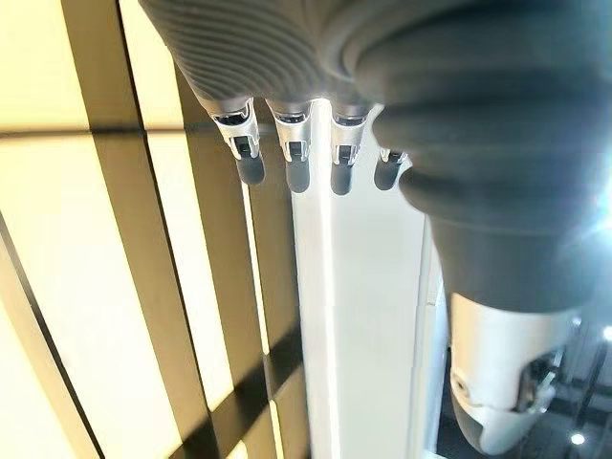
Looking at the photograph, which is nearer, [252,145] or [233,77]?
[233,77]

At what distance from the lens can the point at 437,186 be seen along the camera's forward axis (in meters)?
0.062

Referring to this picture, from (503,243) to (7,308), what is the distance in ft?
1.868

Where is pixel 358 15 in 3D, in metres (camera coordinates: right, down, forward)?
(0.008, -0.041, 0.053)

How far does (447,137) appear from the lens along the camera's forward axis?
5.4cm

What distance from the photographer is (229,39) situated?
2.85 inches

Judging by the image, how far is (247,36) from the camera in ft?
0.232

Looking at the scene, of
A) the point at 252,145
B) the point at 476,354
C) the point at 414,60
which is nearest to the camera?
the point at 414,60

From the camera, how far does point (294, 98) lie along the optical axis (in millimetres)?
89

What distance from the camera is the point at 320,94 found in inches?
3.46

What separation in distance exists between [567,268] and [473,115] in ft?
0.121

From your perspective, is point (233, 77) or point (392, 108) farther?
point (233, 77)

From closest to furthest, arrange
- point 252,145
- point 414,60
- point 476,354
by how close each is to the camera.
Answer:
point 414,60
point 476,354
point 252,145

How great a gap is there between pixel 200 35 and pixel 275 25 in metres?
0.020

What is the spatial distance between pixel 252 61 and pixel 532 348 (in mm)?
98

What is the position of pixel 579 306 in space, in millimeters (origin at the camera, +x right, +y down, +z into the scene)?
(59, 13, 66)

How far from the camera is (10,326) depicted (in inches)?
15.94

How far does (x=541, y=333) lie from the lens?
0.220ft

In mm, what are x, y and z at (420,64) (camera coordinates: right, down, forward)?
(19, -31, 52)

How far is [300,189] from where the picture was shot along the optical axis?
18.9 centimetres

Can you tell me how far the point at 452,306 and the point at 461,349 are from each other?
0.044ft

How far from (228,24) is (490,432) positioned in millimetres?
126

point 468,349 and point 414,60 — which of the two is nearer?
point 414,60
